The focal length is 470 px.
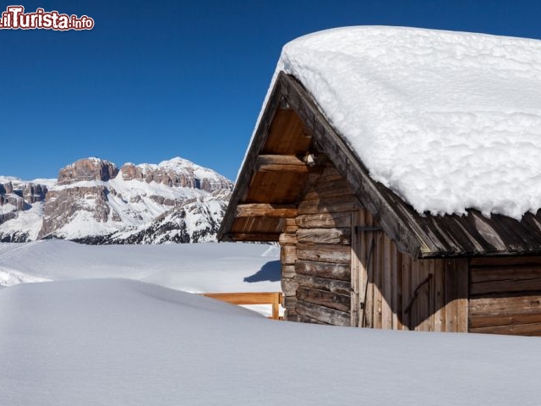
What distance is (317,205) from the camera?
725 cm

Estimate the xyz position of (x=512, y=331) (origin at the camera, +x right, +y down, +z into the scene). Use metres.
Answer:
(2.37, 1.26, 4.57)

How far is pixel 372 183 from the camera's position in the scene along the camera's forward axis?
164 inches

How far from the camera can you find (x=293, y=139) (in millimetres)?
6745

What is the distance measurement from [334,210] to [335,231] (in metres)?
0.30

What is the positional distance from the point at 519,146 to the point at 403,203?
57.8 inches

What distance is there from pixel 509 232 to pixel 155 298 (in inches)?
149

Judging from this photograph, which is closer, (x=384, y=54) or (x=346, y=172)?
(x=346, y=172)

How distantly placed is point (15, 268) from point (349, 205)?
13.1 m

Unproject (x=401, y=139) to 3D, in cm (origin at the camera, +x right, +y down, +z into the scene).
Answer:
(121, -58, 431)

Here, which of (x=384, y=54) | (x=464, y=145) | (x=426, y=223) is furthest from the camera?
(x=384, y=54)

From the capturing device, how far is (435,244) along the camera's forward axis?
3472 mm

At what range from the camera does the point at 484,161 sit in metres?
4.25

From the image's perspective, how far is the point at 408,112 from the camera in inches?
182

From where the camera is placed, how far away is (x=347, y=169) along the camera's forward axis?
4635 mm

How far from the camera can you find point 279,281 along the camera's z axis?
43.1 ft

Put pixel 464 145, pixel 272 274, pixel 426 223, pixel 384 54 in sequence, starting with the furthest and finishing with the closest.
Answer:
1. pixel 272 274
2. pixel 384 54
3. pixel 464 145
4. pixel 426 223

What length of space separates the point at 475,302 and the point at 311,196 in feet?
11.2

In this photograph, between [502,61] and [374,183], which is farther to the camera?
[502,61]

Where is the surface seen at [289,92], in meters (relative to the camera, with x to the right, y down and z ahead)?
(0.24, -1.37, 5.81)

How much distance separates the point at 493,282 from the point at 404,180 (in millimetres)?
1479

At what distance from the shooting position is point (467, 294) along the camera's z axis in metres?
4.37
